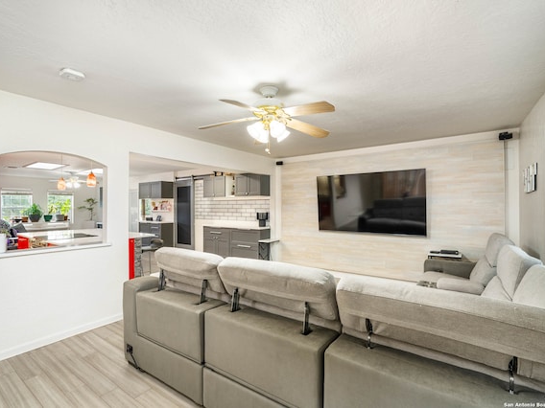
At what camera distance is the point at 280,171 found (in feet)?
21.2

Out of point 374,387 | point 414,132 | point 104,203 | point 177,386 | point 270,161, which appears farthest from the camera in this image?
point 270,161

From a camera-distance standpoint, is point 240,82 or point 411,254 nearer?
point 240,82

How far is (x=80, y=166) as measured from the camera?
4.09 m

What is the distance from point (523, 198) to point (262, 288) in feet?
13.1

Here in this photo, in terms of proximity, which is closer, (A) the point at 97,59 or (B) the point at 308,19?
(B) the point at 308,19

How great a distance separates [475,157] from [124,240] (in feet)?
17.3

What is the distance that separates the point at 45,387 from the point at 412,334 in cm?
276

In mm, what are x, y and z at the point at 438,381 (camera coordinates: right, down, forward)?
(660, 708, 1089)

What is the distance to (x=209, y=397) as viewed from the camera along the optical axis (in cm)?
180

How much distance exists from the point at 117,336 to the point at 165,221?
5.67m

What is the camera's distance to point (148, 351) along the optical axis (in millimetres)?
2215

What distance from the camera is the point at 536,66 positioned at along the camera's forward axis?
217 cm

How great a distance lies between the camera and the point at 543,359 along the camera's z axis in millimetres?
941

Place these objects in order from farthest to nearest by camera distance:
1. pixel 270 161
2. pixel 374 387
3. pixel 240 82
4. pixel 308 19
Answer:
pixel 270 161 > pixel 240 82 > pixel 308 19 > pixel 374 387

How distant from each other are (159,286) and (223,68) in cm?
188

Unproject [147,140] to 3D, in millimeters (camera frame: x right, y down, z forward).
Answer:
(-1750, -894, 3933)

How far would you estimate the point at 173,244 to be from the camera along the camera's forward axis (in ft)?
27.4

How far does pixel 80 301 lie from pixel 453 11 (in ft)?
14.0

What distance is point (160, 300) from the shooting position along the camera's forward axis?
2103mm

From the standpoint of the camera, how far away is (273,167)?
255 inches

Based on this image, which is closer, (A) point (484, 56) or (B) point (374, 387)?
(B) point (374, 387)

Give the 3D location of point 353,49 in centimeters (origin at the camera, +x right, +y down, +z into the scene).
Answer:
(58, -111, 197)
